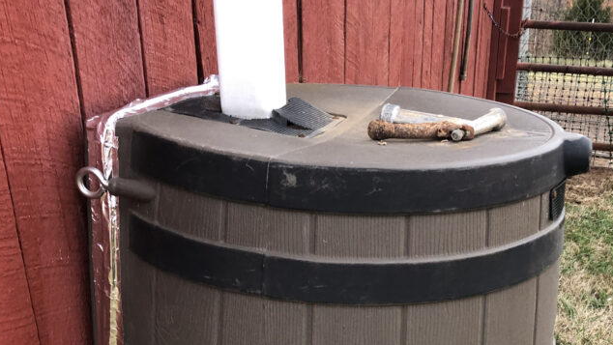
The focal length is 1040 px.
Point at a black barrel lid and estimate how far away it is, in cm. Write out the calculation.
Location: (355, 155)
Edges: (129, 151), (588, 158)
Apparent span = sqrt((588 - 129)**2 + (158 - 151)**2) = 459 px
Real span ~ 57.3 cm
Distance = focal length * real span / apparent span = 1040 * 57.3 / 459 = 129.8 cm
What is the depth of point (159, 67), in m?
1.650
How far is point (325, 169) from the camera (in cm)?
122.7
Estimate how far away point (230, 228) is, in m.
1.272
